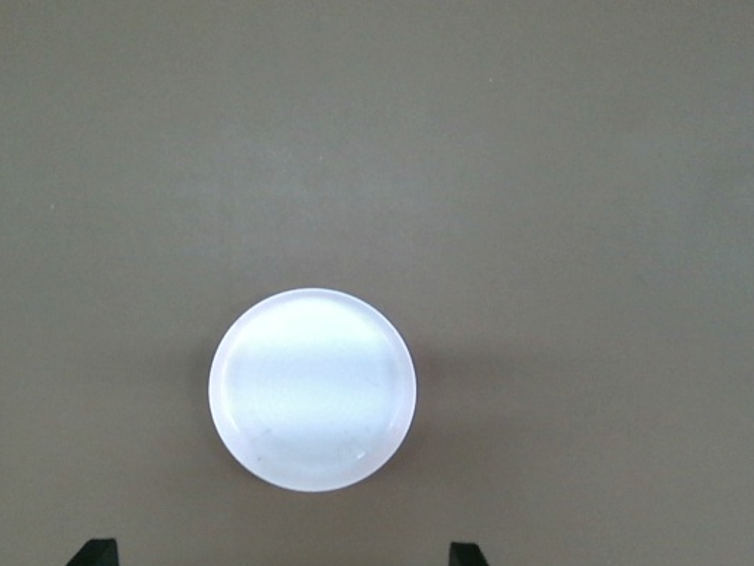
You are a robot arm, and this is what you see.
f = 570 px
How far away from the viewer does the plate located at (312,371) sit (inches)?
~20.5 in
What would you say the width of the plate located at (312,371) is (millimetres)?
~185 mm
